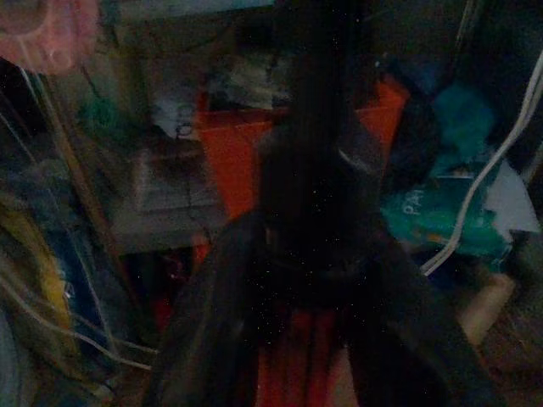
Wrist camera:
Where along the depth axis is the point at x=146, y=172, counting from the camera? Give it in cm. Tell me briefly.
The point at x=146, y=172 sits 67.2 cm from the camera.
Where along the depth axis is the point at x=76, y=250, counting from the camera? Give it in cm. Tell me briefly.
The point at x=76, y=250 sits 68.7 cm from the camera.
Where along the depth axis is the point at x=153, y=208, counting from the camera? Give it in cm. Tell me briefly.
The point at x=153, y=208 sits 68.9 cm from the camera.
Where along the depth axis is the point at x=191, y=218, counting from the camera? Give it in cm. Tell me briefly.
The point at x=191, y=218 sits 67.2 cm from the camera.
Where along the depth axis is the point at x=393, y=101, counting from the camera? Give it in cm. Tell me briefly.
The point at x=393, y=101 sits 50.6 cm from the camera.
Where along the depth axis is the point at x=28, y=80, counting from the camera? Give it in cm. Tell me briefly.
The point at x=28, y=80 sits 42.5 cm from the camera.
